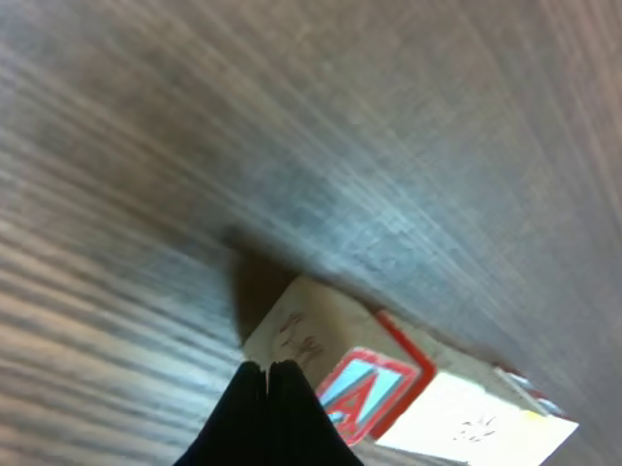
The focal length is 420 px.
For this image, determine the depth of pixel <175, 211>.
9.4 centimetres
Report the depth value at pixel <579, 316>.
21.1 centimetres
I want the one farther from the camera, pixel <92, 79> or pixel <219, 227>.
pixel <219, 227>
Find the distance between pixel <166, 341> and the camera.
10.9 centimetres
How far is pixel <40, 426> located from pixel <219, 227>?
7.2 centimetres
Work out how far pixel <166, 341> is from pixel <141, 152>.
5.2 centimetres
